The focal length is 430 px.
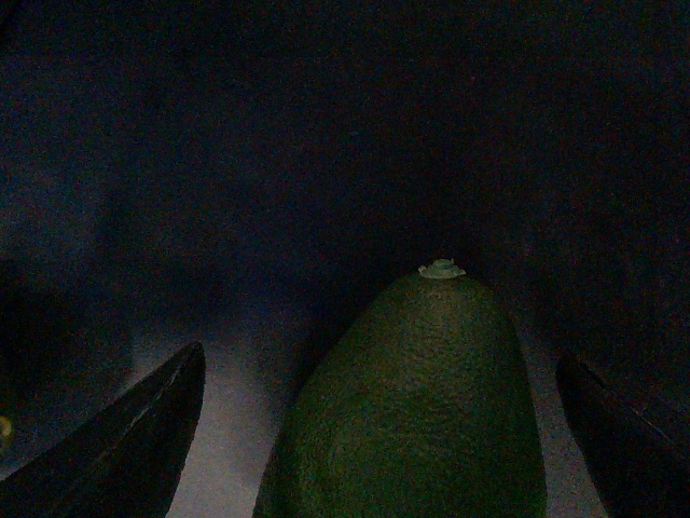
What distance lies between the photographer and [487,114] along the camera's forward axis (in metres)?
0.12

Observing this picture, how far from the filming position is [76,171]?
0.394 feet

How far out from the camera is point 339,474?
6.9cm

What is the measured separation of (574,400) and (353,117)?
91mm

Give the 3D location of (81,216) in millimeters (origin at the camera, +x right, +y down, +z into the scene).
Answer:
(-74, -13, 119)

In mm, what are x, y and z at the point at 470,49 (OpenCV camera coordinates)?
(36, -62, 122)

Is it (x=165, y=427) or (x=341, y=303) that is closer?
(x=165, y=427)

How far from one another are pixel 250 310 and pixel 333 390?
4.7cm

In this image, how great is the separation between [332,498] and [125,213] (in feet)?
0.31

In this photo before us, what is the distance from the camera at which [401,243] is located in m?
0.12

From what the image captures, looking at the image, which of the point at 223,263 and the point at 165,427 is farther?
the point at 223,263

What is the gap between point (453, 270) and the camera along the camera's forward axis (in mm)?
88

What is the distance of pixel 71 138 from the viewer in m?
0.12

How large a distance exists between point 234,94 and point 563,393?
0.12m

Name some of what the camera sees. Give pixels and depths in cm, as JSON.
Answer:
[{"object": "pebbly green avocado", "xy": [415, 410], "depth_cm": 7.1}]

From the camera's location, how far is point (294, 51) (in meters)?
0.12

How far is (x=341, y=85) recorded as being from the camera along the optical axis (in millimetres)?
121
